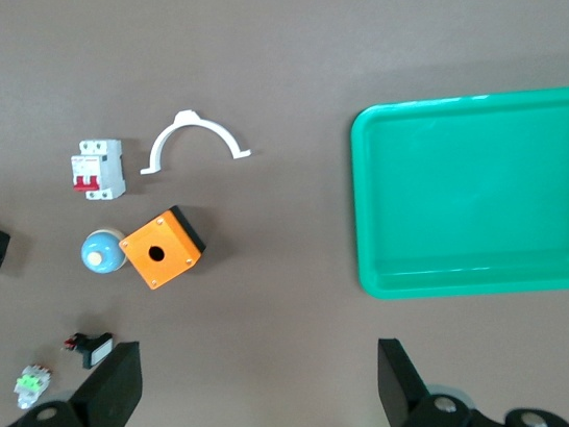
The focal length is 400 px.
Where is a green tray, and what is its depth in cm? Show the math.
Position in the image: (367, 210)
Edge pixels: (481, 95), (493, 293)
Size in the image = √((493 − 481)² + (293 − 95)²) = 198 px
Physical size ≈ 26.4 cm
Depth = focal length × physical size / size in the image = 400 × 26.4 / 198 = 53.3 cm
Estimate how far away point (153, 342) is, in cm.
62.4
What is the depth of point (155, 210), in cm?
57.5
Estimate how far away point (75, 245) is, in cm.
59.5
